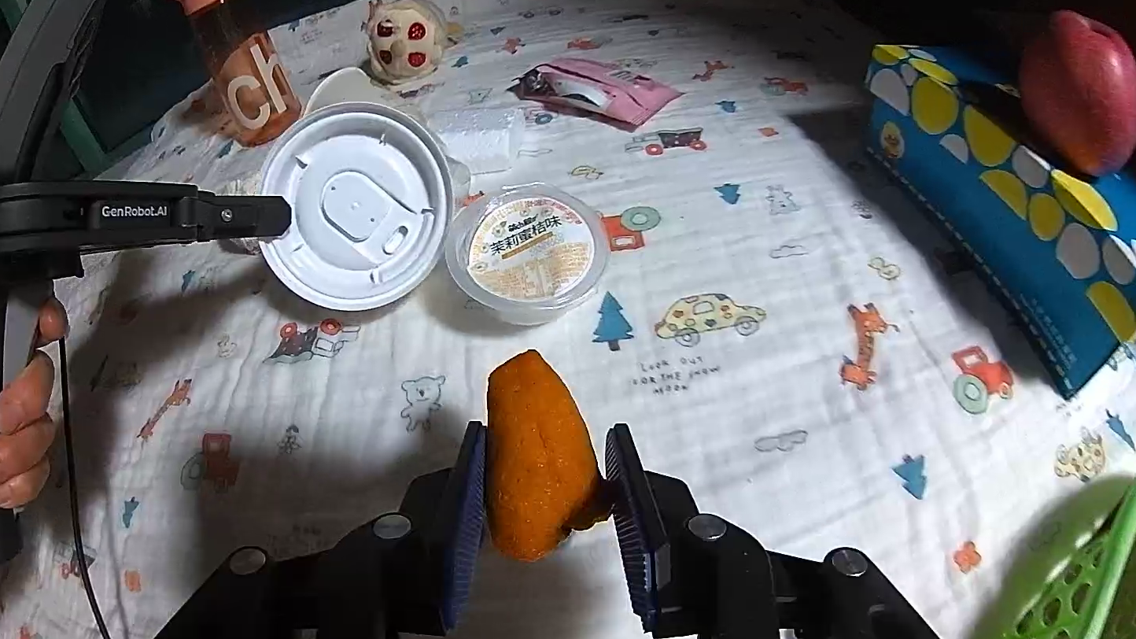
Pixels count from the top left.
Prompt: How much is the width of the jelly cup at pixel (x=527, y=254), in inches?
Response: 2.7in

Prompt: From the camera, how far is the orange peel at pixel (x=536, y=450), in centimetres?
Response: 11.6cm

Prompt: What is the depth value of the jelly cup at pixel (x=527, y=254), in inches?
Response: 8.1in

